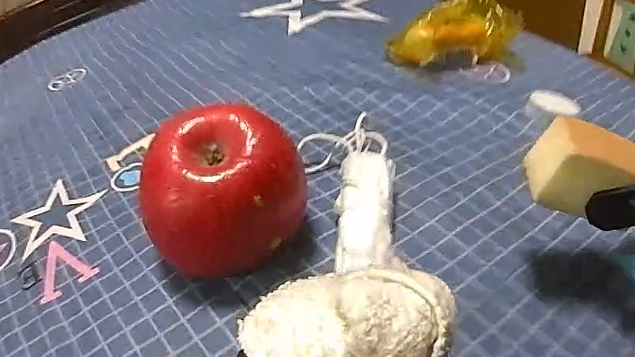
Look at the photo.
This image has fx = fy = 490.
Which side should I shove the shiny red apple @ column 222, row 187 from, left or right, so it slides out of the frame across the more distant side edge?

left

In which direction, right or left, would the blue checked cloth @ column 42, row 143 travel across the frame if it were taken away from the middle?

left

